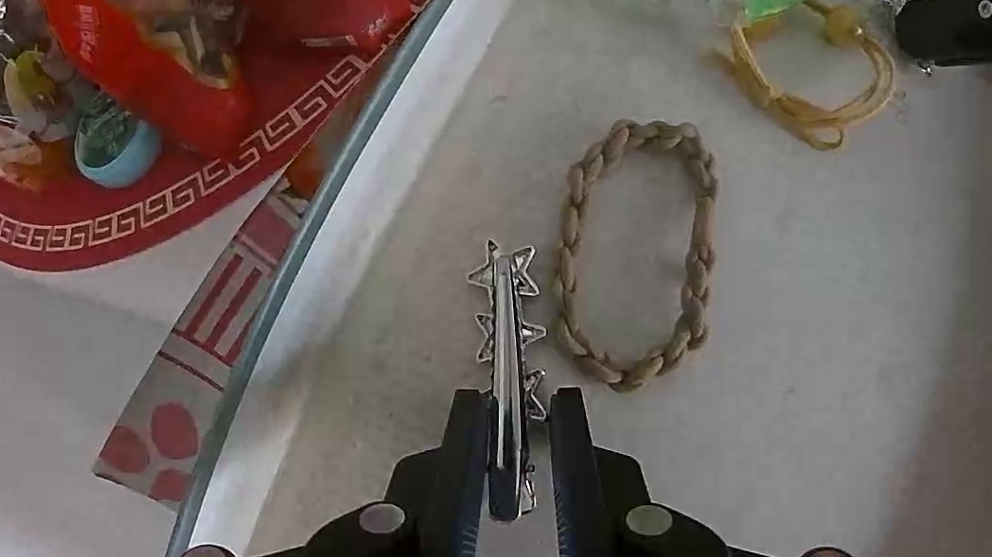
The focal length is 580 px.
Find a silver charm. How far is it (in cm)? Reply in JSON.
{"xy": [503, 278], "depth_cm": 13.4}
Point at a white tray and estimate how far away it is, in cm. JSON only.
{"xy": [902, 389], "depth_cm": 12.5}
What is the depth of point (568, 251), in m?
0.136
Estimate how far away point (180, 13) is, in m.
0.313
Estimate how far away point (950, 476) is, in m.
0.118
